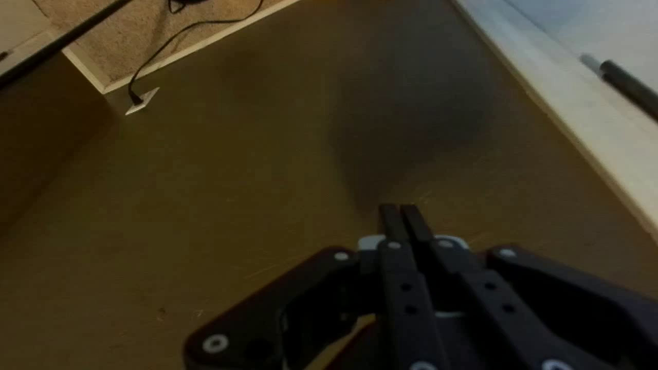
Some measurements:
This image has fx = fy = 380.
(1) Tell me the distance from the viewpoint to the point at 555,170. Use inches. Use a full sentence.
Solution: From where the picture was taken, the point at 555,170 is about 12.0 in away.
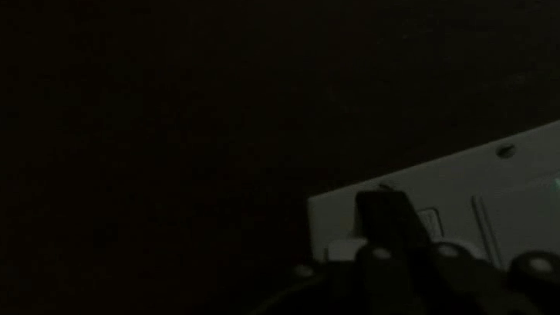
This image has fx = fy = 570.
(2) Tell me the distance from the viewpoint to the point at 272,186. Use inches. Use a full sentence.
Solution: From where the picture was taken, the point at 272,186 is about 9.7 in away.
